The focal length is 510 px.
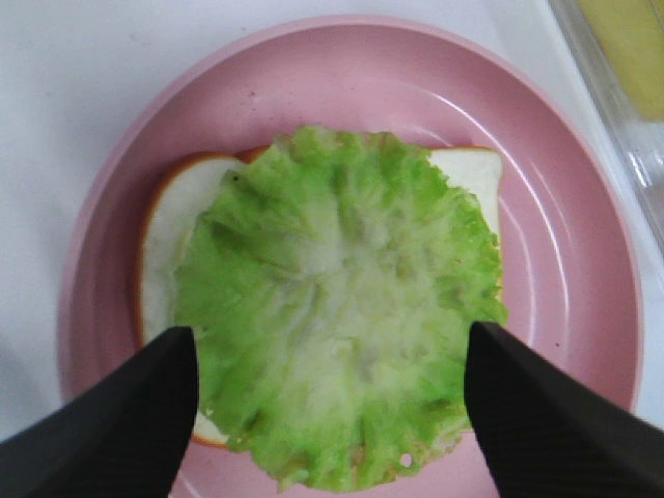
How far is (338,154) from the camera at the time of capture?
0.560 feet

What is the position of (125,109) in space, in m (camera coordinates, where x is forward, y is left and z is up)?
(0.176, 0.070, 0.040)

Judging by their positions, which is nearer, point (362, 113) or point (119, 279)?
point (119, 279)

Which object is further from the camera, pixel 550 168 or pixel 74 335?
pixel 550 168

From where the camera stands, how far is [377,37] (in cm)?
17.9

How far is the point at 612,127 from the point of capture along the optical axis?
0.823 feet

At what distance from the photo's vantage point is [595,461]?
69 millimetres

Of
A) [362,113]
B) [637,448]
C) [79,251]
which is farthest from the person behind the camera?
[362,113]

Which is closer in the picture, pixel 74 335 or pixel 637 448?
pixel 637 448

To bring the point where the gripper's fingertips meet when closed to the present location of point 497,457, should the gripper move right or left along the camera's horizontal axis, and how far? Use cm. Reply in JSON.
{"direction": "right", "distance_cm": 3.4}

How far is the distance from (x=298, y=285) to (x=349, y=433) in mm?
50

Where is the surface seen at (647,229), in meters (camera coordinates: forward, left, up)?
(0.258, -0.158, -0.002)

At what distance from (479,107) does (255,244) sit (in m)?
0.107

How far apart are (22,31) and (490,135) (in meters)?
0.172

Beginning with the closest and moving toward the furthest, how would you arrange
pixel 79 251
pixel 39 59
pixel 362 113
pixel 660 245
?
1. pixel 79 251
2. pixel 39 59
3. pixel 362 113
4. pixel 660 245

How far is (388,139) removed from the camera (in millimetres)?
177

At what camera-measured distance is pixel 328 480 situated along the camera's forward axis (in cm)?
16.0

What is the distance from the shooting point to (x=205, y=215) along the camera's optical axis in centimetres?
15.5

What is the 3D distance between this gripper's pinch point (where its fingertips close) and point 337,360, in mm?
46

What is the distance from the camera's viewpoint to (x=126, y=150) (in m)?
0.146

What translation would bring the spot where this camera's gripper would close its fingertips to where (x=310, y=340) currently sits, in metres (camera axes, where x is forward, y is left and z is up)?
(0.042, 0.006, -0.005)

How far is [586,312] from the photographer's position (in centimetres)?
21.7

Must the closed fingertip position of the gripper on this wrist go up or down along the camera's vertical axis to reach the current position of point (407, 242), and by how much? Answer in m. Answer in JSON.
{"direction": "up", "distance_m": 0.026}

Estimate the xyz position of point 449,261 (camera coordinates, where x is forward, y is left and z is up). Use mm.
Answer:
(182, -42, -13)

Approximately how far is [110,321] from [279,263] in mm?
54

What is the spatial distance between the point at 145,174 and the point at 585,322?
0.183m

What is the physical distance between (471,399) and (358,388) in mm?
56
